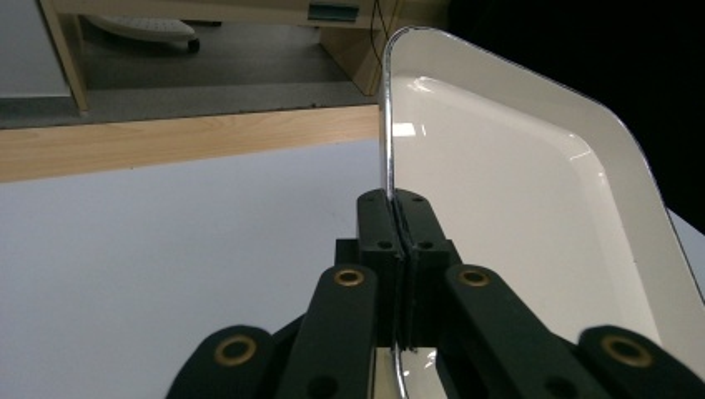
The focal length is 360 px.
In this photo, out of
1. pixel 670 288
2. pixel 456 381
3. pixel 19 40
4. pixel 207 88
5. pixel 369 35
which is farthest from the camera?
pixel 369 35

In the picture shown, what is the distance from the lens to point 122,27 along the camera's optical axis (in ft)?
4.805

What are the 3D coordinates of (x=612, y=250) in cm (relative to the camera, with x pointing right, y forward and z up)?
(15.6, 21.3, -3.1)

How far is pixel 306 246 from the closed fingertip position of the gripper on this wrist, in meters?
0.187

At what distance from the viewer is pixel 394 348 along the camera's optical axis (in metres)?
0.082

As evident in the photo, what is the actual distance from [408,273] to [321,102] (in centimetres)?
160.4

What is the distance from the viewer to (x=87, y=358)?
0.201 m

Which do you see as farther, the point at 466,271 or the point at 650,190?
the point at 650,190

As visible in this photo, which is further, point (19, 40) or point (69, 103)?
point (69, 103)

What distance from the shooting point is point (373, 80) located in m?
1.719

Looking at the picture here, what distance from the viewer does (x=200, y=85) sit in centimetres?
147.6

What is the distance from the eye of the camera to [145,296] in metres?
0.233

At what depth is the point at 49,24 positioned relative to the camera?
1.010 m

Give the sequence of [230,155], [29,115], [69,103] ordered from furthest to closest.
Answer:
[69,103]
[29,115]
[230,155]

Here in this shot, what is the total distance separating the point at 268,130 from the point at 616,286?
1.152ft

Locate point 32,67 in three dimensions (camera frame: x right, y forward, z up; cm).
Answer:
(-93.4, 104.6, 38.4)

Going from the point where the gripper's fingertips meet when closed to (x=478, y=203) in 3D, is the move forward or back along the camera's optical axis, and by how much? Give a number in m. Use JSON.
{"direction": "forward", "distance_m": 0.074}

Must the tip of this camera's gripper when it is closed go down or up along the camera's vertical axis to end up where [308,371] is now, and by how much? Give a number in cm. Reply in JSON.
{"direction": "down", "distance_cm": 1.7}

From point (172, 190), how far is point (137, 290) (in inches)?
3.67

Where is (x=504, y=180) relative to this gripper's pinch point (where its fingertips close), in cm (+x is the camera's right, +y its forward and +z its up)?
(7.5, 8.9, 1.7)

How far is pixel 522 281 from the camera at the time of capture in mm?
179

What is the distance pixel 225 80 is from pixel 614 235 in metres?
1.596

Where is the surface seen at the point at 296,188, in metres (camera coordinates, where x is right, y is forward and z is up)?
(-0.051, 0.334, 0.009)

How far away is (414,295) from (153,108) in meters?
1.475

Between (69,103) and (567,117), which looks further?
(69,103)

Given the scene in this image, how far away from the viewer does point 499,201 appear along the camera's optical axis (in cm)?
19.3

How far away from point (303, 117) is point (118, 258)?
0.270 meters
